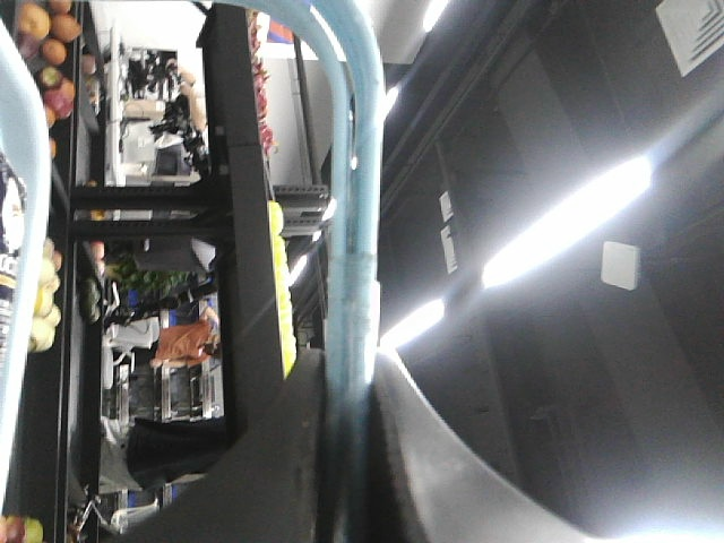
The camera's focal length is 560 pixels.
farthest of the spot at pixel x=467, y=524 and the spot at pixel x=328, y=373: spot at pixel x=328, y=373
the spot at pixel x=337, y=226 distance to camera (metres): 0.113
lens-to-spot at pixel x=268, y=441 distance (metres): 0.081
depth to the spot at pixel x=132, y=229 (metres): 1.836
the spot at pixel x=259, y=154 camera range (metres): 1.611
